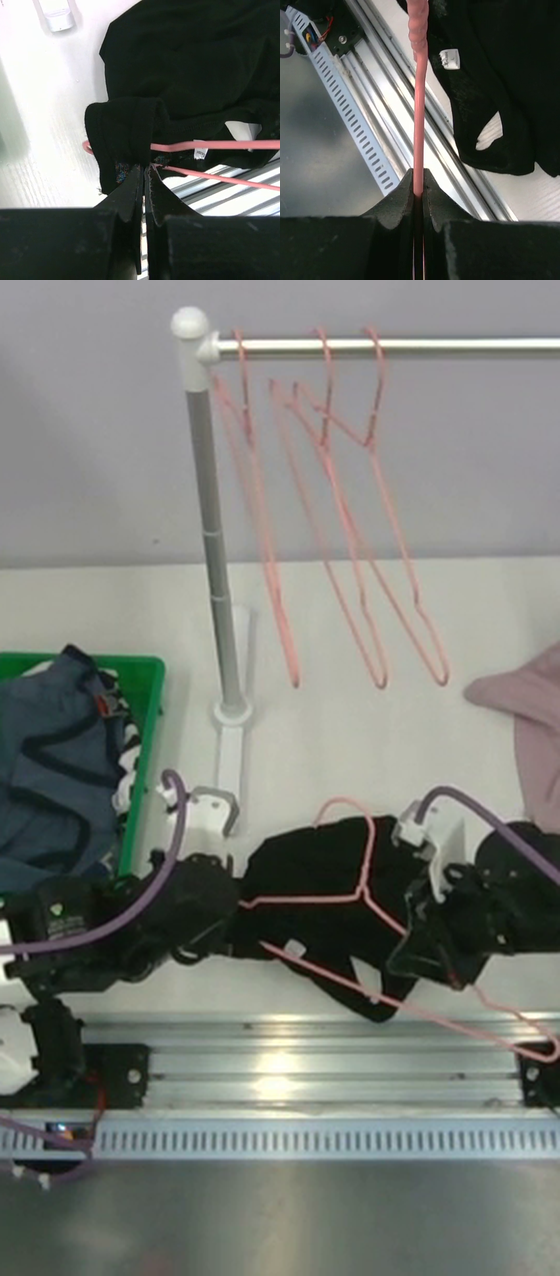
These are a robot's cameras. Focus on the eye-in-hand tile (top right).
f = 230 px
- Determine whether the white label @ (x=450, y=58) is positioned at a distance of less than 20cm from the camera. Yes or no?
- no
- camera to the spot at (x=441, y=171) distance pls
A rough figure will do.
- 0.33m
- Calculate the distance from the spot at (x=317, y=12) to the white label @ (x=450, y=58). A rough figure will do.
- 0.27m
